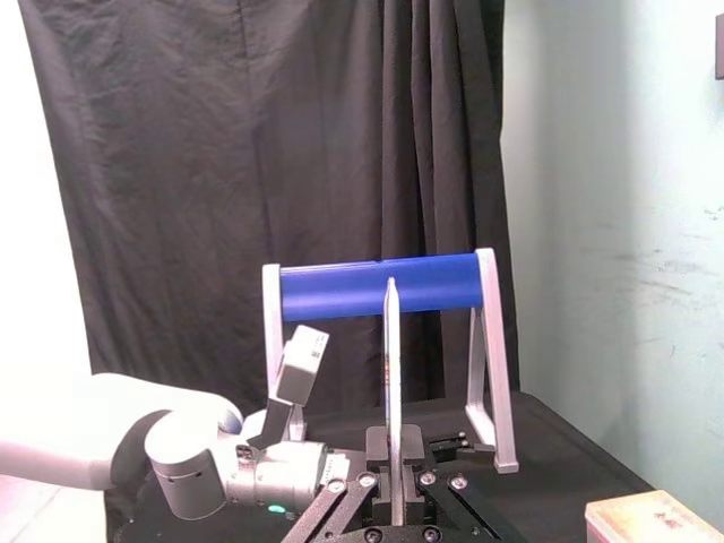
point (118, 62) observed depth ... 128 centimetres
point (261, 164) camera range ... 123 centimetres
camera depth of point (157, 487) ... 57 centimetres
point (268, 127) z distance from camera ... 121 centimetres
